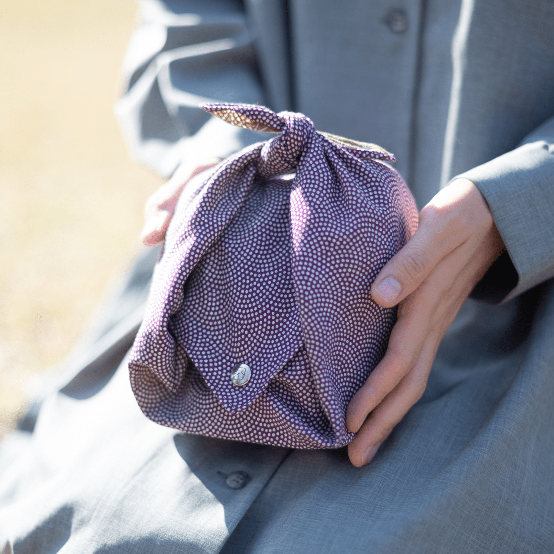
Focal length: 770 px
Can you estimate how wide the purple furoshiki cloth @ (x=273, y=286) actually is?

17.0cm

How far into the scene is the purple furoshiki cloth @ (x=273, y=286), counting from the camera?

40.2cm

